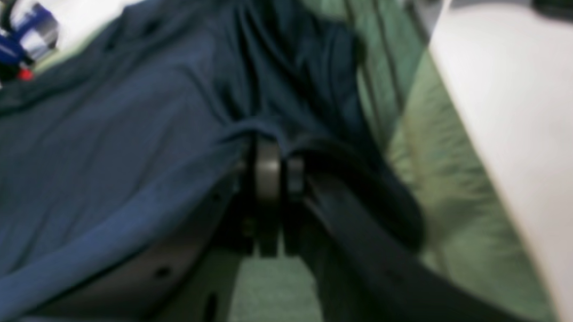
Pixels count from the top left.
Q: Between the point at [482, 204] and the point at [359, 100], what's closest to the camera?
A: The point at [482, 204]
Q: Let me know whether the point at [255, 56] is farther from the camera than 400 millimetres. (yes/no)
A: No
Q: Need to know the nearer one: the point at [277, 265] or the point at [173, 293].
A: The point at [173, 293]
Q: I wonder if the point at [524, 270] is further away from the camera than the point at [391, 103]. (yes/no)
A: No
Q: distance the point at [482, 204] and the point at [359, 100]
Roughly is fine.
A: 98 millimetres
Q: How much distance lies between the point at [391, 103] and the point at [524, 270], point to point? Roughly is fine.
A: 116 millimetres
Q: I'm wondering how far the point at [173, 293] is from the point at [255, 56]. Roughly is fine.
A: 234 millimetres
